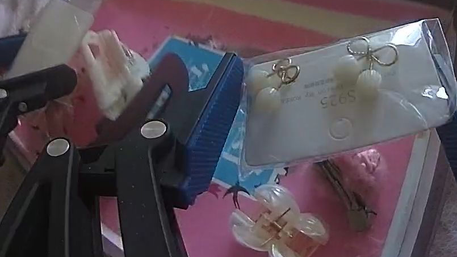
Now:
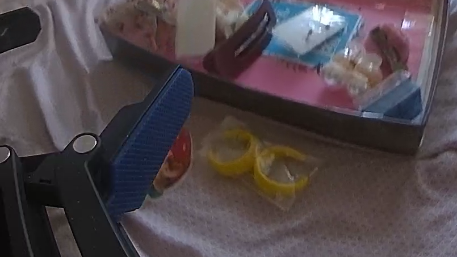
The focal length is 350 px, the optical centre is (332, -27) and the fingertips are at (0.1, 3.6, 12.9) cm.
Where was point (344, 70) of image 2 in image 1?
[261, 235]
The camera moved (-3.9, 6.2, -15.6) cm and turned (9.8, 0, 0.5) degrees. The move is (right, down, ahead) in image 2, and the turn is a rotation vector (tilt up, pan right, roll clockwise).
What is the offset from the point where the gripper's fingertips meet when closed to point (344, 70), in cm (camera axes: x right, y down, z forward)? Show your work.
Match in image 1: (261, 235)
Lens distortion: too large to triangulate
Depth ~ 25.2 cm
Right of the camera = (x - centre x) * depth / focal length = (344 - 332) * 25.2 / 350 = 0.9 cm
Down from the camera = (y - centre y) * depth / focal length = (70 - (-27)) * 25.2 / 350 = 7.0 cm
Offset = (right, down, depth) - fingertips = (0.9, 7.0, 25.2) - (0.1, 3.6, 12.9) = (0.8, 3.4, 12.3) cm
Between the fingers? no
